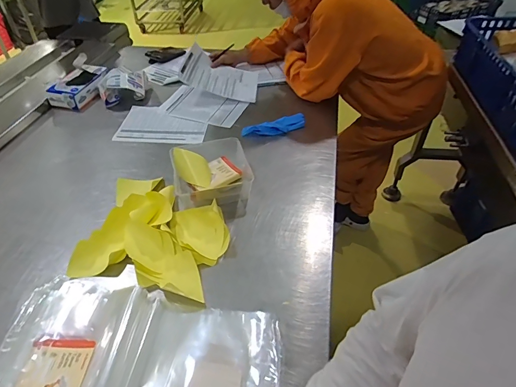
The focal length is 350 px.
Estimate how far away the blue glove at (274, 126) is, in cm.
110.9
